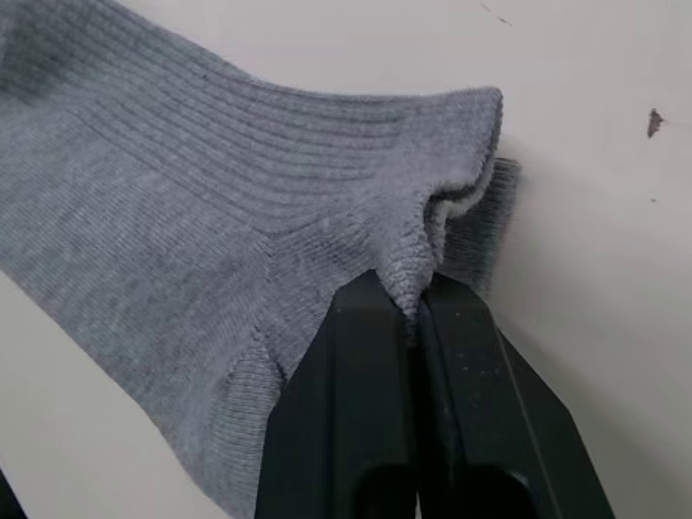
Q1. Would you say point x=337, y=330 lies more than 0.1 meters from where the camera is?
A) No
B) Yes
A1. A

